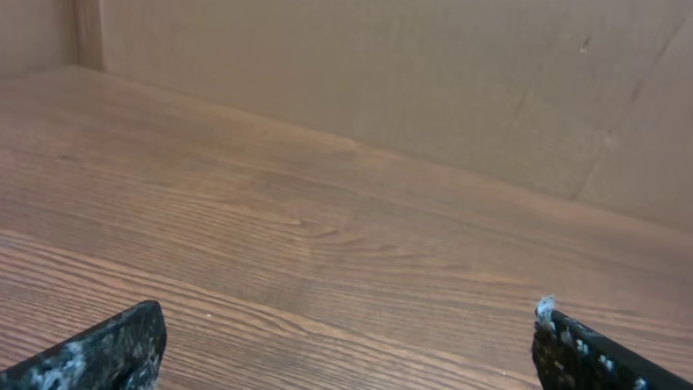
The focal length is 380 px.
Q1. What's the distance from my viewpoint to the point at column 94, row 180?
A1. about 0.389 metres

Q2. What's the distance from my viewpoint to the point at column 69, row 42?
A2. about 0.627 metres

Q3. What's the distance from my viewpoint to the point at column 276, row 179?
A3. about 0.466 metres

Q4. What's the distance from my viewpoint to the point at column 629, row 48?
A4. about 0.496 metres

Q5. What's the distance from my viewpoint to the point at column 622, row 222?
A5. about 0.574 metres

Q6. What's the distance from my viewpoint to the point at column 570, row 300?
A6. about 0.387 metres

